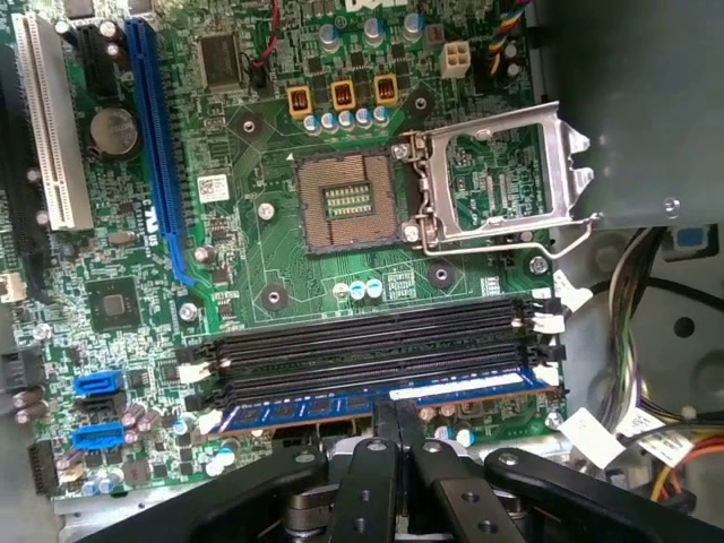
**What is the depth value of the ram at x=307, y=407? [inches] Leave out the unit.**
7.5

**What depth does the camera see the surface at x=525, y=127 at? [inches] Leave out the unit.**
7.7

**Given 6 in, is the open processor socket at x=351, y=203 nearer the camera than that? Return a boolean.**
False

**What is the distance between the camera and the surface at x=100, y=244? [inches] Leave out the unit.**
7.8

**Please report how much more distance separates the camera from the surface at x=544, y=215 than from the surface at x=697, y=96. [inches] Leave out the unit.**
2.3

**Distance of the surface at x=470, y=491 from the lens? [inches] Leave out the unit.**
3.6

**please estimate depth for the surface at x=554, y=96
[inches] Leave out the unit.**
7.6

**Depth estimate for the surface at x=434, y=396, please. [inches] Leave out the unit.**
7.1

